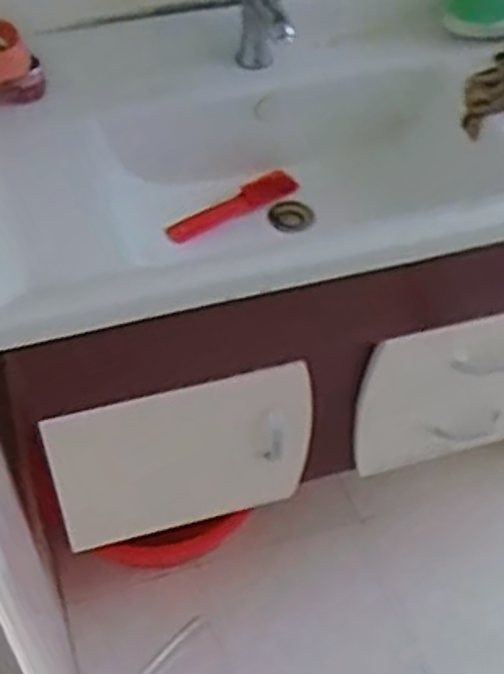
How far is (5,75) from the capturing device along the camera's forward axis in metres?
1.12

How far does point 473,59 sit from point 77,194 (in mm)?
552

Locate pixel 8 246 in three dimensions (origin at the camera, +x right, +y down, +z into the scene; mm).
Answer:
(-289, -106, 1123)

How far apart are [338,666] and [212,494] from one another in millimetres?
414

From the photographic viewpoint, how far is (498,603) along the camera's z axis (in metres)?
1.52

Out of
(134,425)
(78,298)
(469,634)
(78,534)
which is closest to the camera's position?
(78,298)

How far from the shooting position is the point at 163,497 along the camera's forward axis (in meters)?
1.22

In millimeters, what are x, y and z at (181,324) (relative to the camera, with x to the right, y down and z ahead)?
(-74, -12, 977)

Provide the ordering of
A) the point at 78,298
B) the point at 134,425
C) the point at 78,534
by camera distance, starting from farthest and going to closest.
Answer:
the point at 78,534
the point at 134,425
the point at 78,298

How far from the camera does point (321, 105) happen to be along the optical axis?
1249 mm

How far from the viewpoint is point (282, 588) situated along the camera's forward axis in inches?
58.84

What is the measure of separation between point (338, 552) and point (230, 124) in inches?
29.04

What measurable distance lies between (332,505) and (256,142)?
0.67 m

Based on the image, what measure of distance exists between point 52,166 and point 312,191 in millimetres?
343

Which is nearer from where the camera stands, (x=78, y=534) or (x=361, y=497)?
(x=78, y=534)

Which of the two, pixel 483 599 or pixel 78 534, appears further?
pixel 483 599

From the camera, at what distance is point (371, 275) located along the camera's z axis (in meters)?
1.01

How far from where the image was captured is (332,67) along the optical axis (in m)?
1.24

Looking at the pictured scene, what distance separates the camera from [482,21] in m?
1.25

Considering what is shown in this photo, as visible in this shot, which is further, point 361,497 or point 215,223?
point 361,497

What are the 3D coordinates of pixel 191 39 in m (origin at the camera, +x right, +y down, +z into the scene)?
(-0.076, -0.369, 1.201)

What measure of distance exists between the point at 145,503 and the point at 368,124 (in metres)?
0.58

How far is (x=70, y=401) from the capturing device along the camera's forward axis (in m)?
1.04
